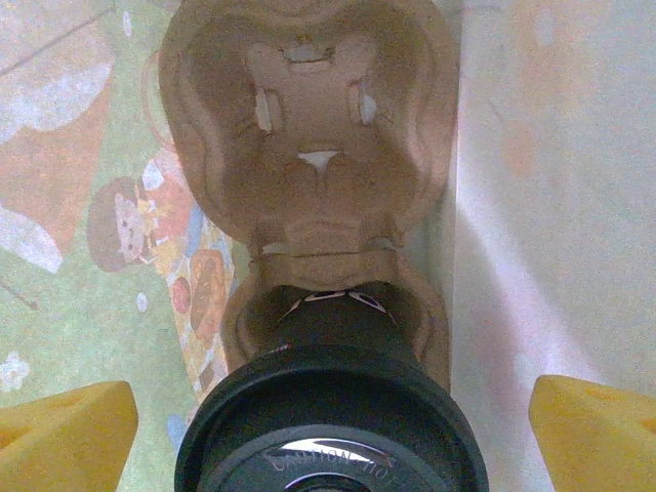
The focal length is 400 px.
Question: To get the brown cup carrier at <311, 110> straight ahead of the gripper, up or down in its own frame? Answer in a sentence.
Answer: In the end effector's frame, the vertical direction toward the brown cup carrier at <311, 110> is up.

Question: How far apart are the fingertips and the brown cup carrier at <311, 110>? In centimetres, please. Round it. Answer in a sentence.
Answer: Measured at the fingertips, my distance to the brown cup carrier at <311, 110> is 14 cm.

